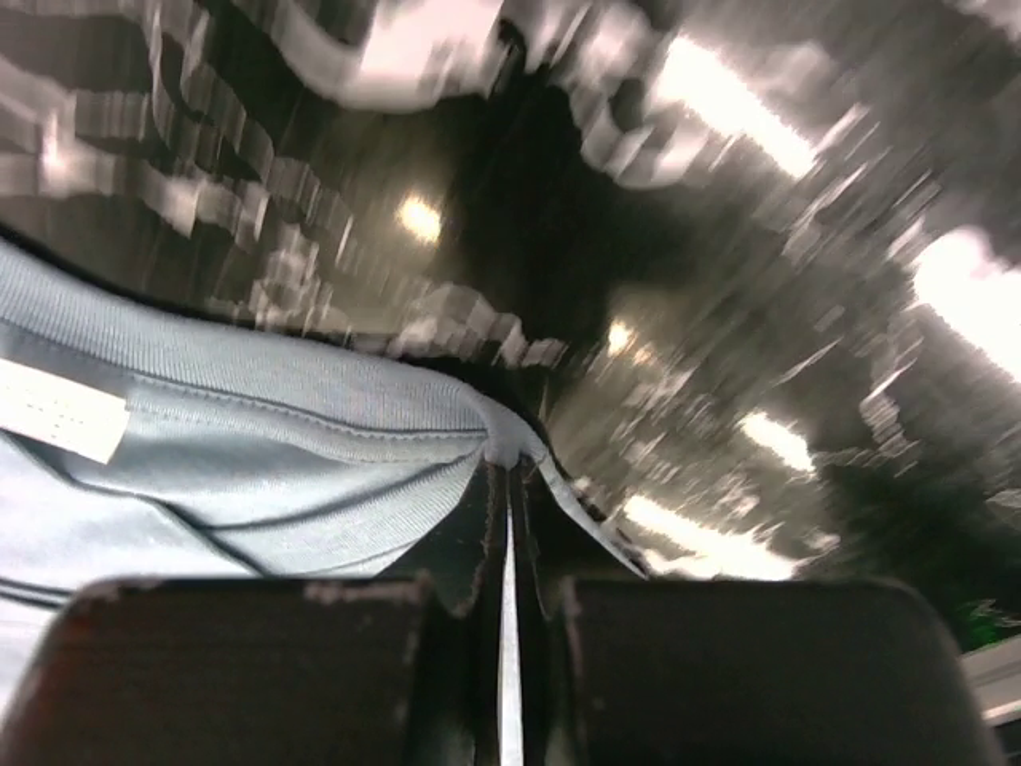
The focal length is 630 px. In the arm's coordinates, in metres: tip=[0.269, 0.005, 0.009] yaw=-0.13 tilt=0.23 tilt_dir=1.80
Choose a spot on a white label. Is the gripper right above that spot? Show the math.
White label: at (48, 407)
Going straight down, the gripper lands at: (510, 466)
Error right in the picture ≈ -0.107 m
Error up in the picture ≈ 0.016 m
Picture right, in the arm's axes = (cos(yaw), sin(yaw)) = (cos(-0.13), sin(-0.13)) = (0.992, -0.130)
Picture up, in the arm's axes = (-sin(yaw), cos(yaw)) = (0.130, 0.992)
Move = error right × picture right + error up × picture up = -0.107 × (0.992, -0.130) + 0.016 × (0.130, 0.992) = (-0.104, 0.030) m
Target = tip + move = (0.269, 0.005) + (-0.104, 0.030) = (0.165, 0.035) m
Length of the move = √((-0.104)² + 0.030²) = 0.108 m
Lined up (within 0.02 m)? 0.108 ≥ 0.02, so no
